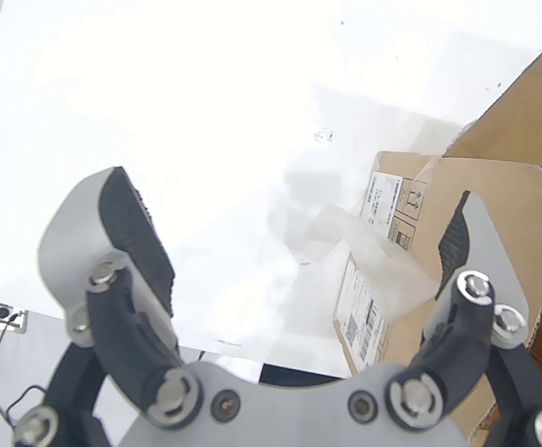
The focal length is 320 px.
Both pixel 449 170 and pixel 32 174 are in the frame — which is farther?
pixel 32 174

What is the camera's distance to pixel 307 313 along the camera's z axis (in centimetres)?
44.7

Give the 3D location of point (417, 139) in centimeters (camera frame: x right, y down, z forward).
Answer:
(18.9, -10.7, 39.2)

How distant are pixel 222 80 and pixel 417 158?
0.786 ft

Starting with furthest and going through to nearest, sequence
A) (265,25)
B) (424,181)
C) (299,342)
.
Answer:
(299,342)
(265,25)
(424,181)

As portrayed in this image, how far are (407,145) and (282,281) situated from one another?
0.24 meters

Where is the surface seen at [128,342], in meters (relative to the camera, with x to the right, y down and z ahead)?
(-0.031, 0.026, 0.075)

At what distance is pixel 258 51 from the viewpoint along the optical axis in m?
0.36

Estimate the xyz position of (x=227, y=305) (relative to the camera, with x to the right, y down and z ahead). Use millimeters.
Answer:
(-56, 106, 441)

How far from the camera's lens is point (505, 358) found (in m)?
0.08

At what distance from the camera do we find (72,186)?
1.315 ft

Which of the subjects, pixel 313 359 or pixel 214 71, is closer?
pixel 214 71

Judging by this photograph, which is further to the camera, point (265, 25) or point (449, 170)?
point (265, 25)

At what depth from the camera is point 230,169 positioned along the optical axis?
39.7cm

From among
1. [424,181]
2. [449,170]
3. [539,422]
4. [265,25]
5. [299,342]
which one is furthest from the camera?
[299,342]

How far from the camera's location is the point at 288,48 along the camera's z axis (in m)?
0.36

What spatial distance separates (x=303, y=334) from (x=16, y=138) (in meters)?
0.43

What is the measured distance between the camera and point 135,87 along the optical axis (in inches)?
14.62

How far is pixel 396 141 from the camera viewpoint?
392mm

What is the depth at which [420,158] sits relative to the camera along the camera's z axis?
0.29 metres

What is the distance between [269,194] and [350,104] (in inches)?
5.94

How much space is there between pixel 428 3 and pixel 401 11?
3.8cm

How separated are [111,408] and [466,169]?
4.424 feet
